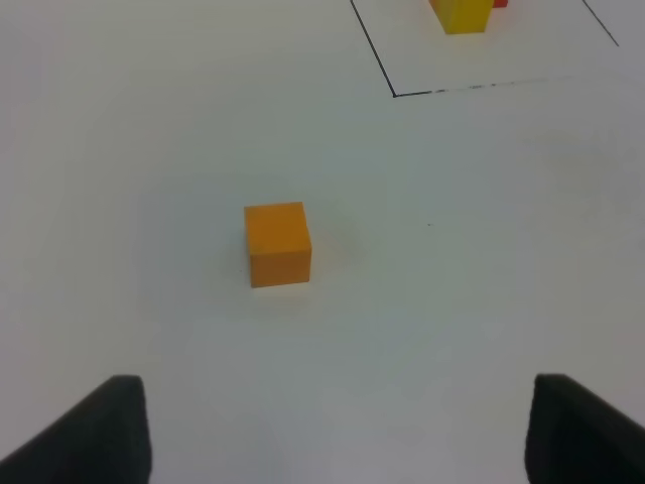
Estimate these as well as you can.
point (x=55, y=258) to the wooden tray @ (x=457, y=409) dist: not visible
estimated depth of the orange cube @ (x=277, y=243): 38 cm
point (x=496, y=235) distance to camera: 44 cm
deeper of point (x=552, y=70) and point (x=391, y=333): point (x=552, y=70)
